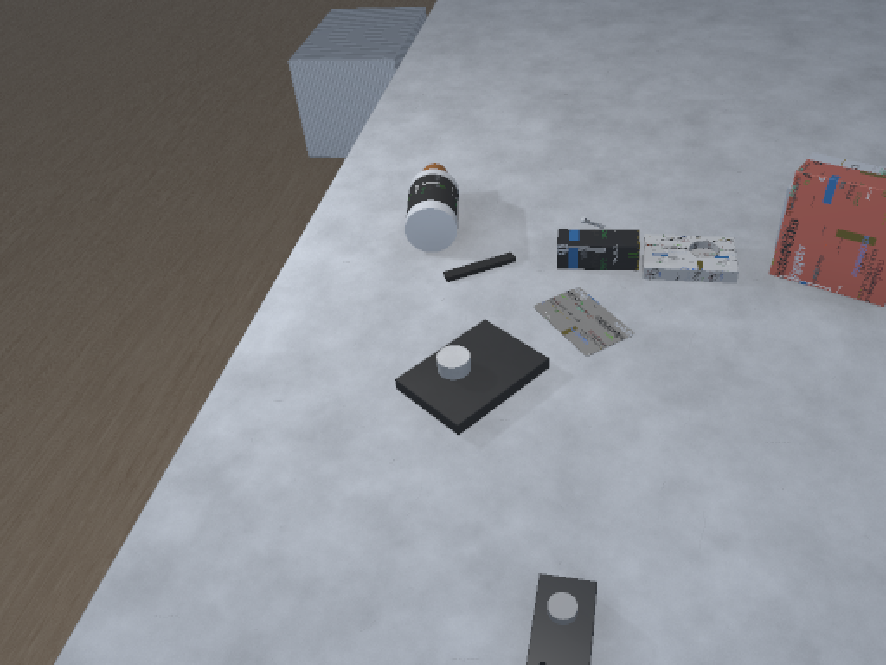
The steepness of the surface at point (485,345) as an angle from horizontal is 0°.
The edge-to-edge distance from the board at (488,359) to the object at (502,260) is 8.4 centimetres.
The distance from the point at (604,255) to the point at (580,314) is 7.6 centimetres.
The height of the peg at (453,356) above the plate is 1.4 centimetres.
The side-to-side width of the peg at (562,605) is 1.9 centimetres.
